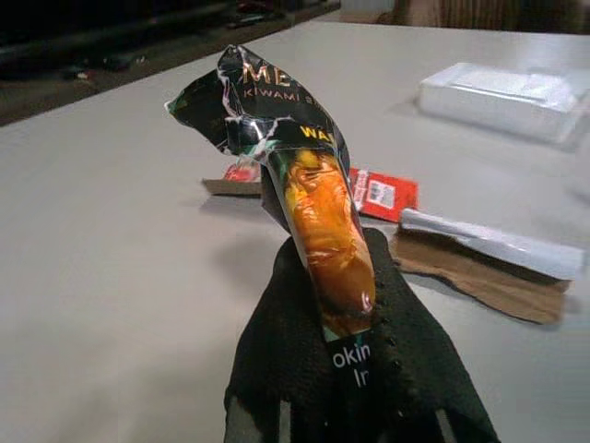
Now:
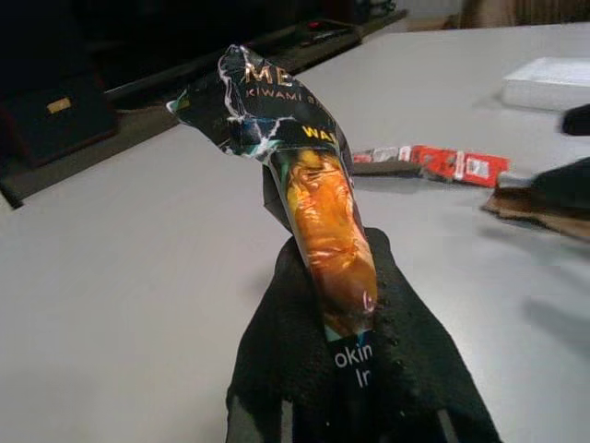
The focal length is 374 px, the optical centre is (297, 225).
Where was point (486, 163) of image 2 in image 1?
[392, 189]
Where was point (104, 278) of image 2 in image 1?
out of view
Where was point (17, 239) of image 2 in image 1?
out of view
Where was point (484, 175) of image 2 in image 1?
[388, 205]
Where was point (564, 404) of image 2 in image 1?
out of view
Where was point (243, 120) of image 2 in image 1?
moved
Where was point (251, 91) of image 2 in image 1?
moved
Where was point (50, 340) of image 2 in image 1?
out of view
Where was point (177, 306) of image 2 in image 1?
out of view
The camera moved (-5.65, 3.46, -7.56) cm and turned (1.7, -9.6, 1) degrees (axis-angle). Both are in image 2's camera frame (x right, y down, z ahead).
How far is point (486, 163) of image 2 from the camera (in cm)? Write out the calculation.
Match in image 1: (392, 189)
Lens distortion: small
With the camera's turn undone = (392, 189) rotated by (-1.7, 9.6, -1) degrees = (461, 196)
Disparity in y = 196 - 163 = 33 px
Pixels from centre = 196 - 225 = -29 px
Depth = (focal length * move down - pixels from centre * move ahead) / disparity = (374 * 3.46 - (-29) * (-7.56)) / 33 = (1294.04 - 219.24) / 33 = 1074.8 / 33 = 32.6 cm
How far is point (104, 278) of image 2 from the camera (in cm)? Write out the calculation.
Match in image 1: out of view, so can't triangulate
Depth by eye ~ 30.2 cm
